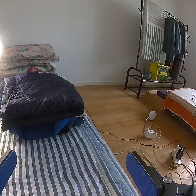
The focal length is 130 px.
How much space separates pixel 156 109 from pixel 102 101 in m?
0.730

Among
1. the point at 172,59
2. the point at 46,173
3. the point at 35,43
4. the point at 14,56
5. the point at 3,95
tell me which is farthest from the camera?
the point at 172,59

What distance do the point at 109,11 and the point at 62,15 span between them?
2.310 ft

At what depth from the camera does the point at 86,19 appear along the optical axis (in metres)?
1.562

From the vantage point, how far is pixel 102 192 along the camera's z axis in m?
0.278

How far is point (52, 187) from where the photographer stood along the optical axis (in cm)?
26.8

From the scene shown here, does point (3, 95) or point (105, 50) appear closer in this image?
point (3, 95)

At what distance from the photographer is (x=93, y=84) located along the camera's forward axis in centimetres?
205.8

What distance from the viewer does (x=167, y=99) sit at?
145.5cm

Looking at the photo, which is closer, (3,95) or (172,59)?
(3,95)

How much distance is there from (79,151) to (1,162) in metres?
0.358

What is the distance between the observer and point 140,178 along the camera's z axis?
81 millimetres

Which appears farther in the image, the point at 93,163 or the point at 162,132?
the point at 162,132

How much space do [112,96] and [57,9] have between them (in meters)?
1.365

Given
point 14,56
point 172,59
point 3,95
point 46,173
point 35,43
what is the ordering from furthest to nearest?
point 172,59, point 35,43, point 14,56, point 3,95, point 46,173

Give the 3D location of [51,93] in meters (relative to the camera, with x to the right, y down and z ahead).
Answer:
(-0.160, -0.018, 0.431)

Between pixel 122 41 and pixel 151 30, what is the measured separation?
0.527m

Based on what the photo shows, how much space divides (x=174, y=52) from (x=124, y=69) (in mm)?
952

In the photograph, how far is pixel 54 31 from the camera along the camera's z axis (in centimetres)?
145.3

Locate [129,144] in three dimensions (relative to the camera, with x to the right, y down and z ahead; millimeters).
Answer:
(255, 343, 942)

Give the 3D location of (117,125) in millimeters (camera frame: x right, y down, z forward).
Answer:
(178, 240, 1158)

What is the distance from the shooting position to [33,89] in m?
0.431

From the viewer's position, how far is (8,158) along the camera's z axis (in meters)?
0.077
